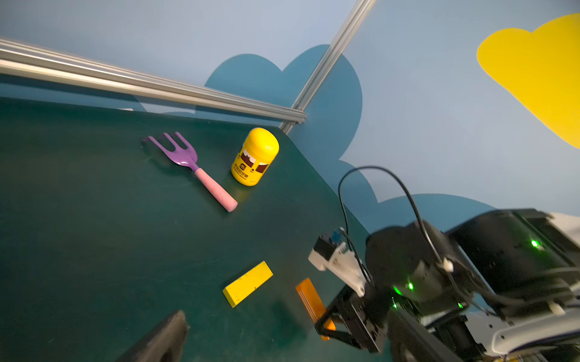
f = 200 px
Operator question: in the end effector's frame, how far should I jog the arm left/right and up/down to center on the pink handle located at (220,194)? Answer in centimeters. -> To center the pink handle located at (220,194) on the tool axis, the gripper moves 12.4 cm to the left and 8.6 cm down.
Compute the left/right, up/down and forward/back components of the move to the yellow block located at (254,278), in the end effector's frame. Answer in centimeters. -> Move 5.1 cm to the left, 17.3 cm down and 17.1 cm forward.
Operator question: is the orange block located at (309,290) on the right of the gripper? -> yes
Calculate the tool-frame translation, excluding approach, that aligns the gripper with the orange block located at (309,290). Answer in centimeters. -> In the gripper frame, pointing the fingers straight at the orange block located at (309,290) calls for a shift of 3.7 cm to the right and 19.6 cm down.
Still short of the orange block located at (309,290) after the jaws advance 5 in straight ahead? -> yes
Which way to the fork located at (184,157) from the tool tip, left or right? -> Left.
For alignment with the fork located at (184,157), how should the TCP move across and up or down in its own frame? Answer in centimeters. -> The sideways and vertical offset from the gripper's axis to the fork located at (184,157) is 19.4 cm to the left and 2.9 cm down.
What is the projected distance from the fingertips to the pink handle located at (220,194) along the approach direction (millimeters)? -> Approximately 276 mm.
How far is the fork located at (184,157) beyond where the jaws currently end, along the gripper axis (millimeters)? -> I'd say 309 mm.
